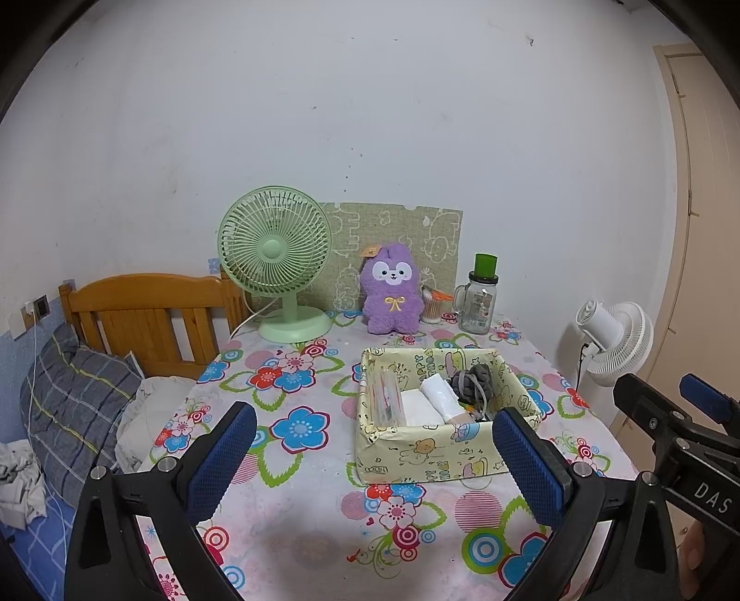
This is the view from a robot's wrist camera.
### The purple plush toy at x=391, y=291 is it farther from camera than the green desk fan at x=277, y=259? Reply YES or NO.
YES

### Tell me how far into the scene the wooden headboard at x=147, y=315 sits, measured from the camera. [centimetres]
It's 69.9 cm away.

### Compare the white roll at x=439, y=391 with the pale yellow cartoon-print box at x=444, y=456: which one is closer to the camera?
Should be the pale yellow cartoon-print box.

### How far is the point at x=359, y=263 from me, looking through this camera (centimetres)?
The camera is 71.8 cm from the point at x=359, y=263.

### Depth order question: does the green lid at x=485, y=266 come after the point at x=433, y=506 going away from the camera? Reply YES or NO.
YES

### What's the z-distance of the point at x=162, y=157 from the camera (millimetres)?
The point at x=162, y=157 sits about 540 mm away.

